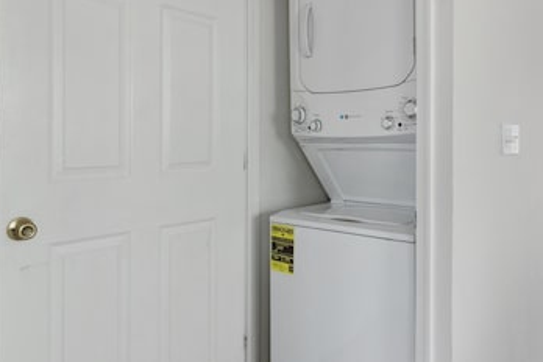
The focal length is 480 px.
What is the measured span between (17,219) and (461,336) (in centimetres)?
132

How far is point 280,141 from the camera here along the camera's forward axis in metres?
2.20

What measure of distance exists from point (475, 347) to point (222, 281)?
96 cm

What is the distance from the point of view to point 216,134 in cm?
189

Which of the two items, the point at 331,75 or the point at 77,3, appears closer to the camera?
the point at 77,3

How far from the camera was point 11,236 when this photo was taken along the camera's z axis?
4.68ft

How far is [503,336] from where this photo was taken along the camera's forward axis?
1679 millimetres

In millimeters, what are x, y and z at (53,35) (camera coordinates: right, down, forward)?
(-615, -427, 1468)

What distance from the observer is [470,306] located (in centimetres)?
149

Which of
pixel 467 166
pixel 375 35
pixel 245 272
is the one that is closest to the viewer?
pixel 467 166

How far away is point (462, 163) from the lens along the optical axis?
4.61ft

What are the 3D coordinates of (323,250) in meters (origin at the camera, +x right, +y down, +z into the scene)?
(0.21, 0.26, 1.82)

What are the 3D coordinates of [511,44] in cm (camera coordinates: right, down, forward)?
(89, -51, 165)

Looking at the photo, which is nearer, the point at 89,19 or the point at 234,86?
the point at 89,19

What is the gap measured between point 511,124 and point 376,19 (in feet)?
2.06

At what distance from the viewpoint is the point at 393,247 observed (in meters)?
1.60

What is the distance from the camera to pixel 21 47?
1.41m

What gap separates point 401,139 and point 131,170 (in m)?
0.92

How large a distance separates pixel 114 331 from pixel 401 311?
3.04 feet

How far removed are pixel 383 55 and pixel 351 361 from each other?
1.11 m

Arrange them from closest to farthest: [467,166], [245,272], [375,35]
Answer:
[467,166], [375,35], [245,272]

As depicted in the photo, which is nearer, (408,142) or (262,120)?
(408,142)

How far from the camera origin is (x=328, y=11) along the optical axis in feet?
6.01
